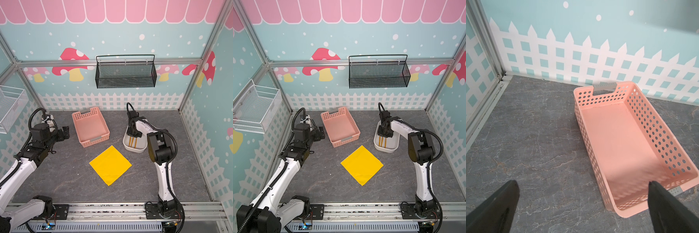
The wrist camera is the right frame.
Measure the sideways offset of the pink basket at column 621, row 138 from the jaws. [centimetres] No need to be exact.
right: 12
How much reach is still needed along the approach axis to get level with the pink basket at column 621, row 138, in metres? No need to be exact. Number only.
0.26
